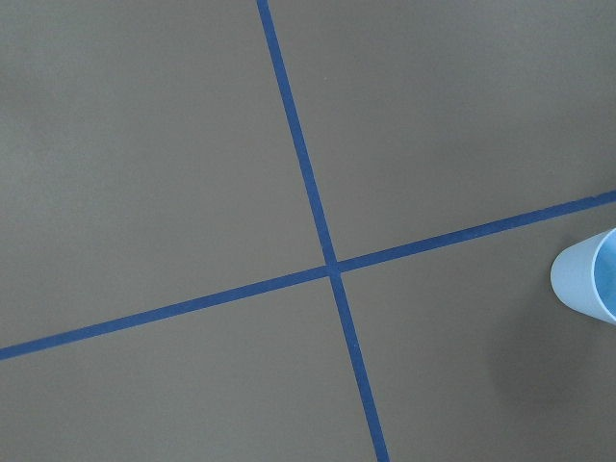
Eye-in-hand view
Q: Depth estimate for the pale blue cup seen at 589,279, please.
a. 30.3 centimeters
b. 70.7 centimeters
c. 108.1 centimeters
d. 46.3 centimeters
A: a
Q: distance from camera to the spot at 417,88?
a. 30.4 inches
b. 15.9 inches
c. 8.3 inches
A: b
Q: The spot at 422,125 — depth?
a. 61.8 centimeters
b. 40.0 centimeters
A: b
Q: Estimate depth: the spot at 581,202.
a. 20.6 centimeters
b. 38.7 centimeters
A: b
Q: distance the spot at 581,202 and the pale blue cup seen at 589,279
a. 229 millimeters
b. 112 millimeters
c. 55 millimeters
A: b
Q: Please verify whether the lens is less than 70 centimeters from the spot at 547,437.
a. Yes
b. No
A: a
